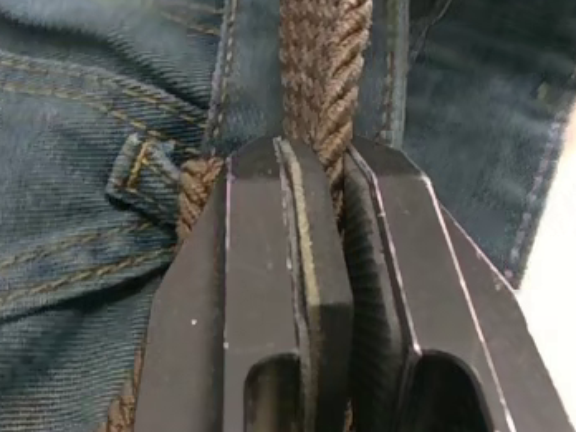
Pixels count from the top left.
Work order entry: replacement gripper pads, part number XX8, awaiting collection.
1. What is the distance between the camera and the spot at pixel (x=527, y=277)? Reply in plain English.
Roughly 5.9 inches.
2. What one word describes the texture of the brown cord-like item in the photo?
Braided
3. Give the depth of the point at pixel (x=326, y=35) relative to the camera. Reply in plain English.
I'd estimate 3.6 inches.
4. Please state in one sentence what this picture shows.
The picture shows a dark gripper with its jaws around a brown woven strap or cord, above blue denim fabric with visible stitching.
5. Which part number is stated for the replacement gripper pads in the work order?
Part number XX8
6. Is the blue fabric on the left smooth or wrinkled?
It is wrinkled.
